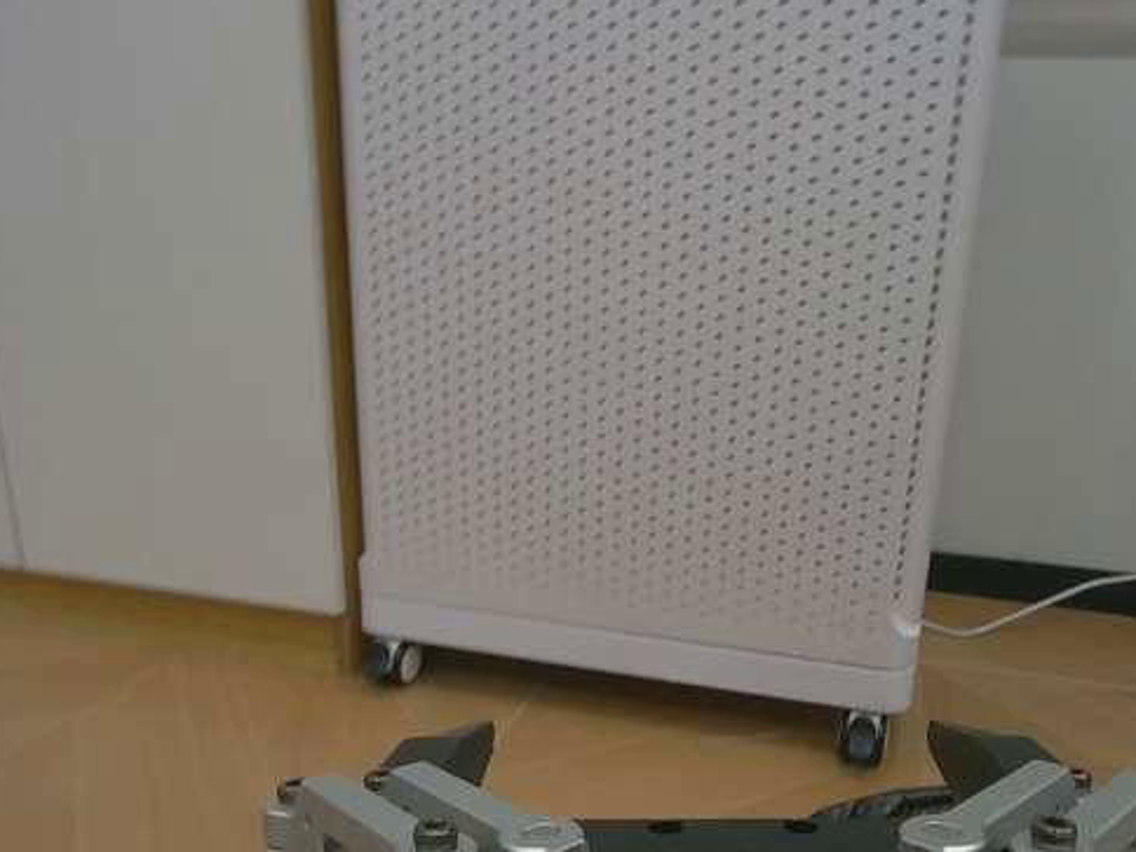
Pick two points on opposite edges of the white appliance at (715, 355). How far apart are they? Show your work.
True size: about 53.6 cm
Endpoints: (357, 355), (954, 355)
Size in the image = 954 - 357 = 597 px
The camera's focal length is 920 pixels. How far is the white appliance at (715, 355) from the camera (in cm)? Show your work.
Distance from the camera = focal length * true size / size in the image = 920 * 53.6 / 597 = 82.6 cm
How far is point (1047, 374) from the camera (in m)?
1.19
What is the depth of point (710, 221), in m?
0.75
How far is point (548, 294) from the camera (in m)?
0.81
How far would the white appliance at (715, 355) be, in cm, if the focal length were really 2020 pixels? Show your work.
Distance from the camera = focal length * true size / size in the image = 2020 * 53.6 / 597 = 181.4 cm
